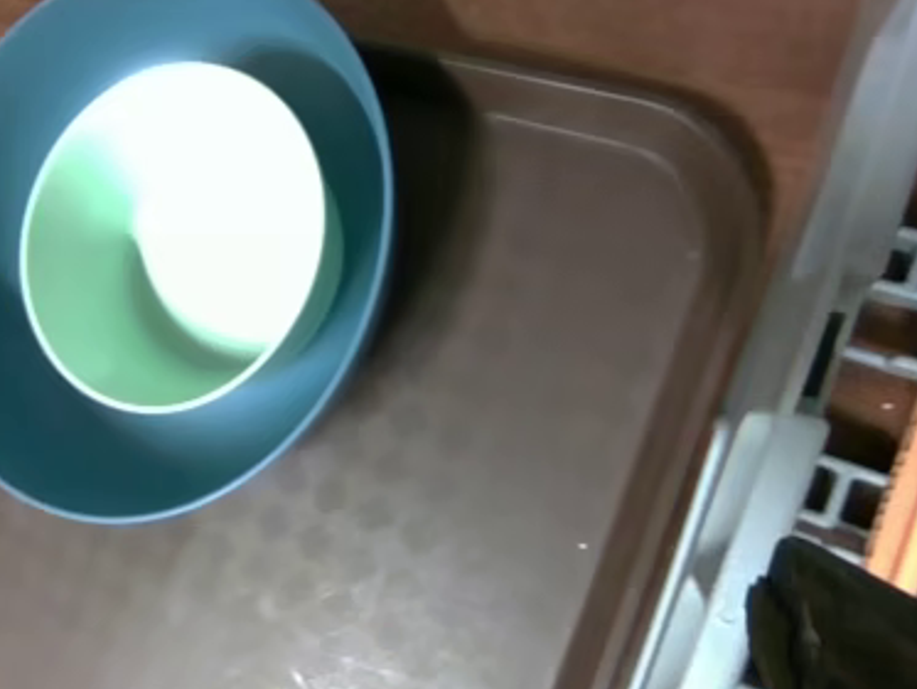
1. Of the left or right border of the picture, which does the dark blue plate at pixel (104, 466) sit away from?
right
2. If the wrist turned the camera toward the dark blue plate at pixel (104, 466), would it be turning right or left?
left
